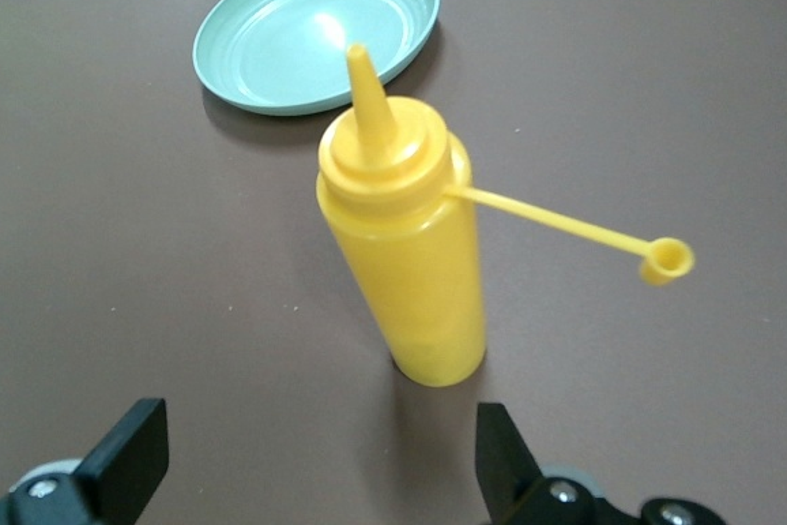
Question: The mint-green plate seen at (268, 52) right of the gripper?
Answer: No.

Question: What is the fingertip distance to the yellow squeeze bottle seen at (392, 158) (mm)? Just the number.
Answer: 82

Question: Please tell me the depth of the mint-green plate as seen from the camera. [mm] Just the number.
Answer: 428

